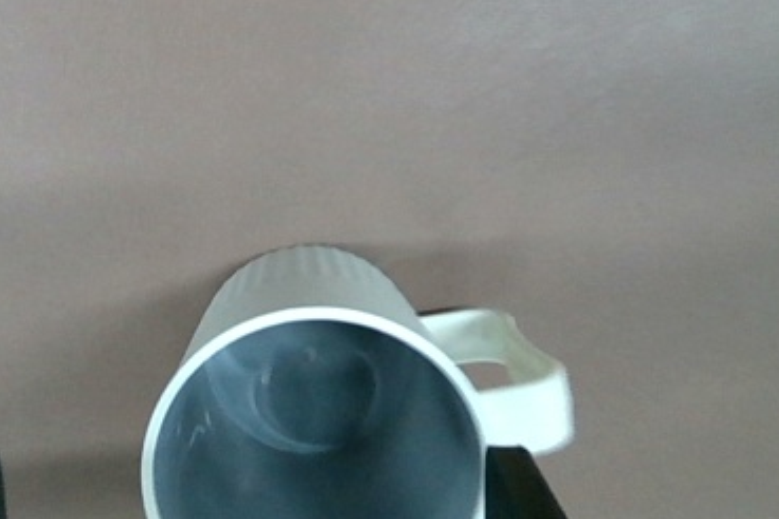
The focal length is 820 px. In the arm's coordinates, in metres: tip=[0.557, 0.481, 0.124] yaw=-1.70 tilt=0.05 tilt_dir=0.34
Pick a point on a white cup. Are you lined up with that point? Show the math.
White cup: pixel (321, 429)
Going straight down, the gripper lands at: (272, 324)
Error right in the picture ~ 0.016 m
Error up in the picture ~ -0.036 m
Picture right, in the arm's axes = (cos(yaw), sin(yaw)) = (cos(-1.70), sin(-1.70)) = (-0.129, -0.992)
Picture up, in the arm's axes = (-sin(yaw), cos(yaw)) = (0.992, -0.129)
Move = error right * picture right + error up * picture up = 0.016 * (-0.129, -0.992) + (-0.036) * (0.992, -0.129) = (-0.038, -0.011) m
New position = tip + move = (0.557, 0.481) + (-0.038, -0.011) = (0.519, 0.470) m
Length of the move = sqrt((-0.038)**2 + (-0.011)**2) = 0.040 m
Lined up (within 0.02 m)? 0.040 >= 0.02, so no
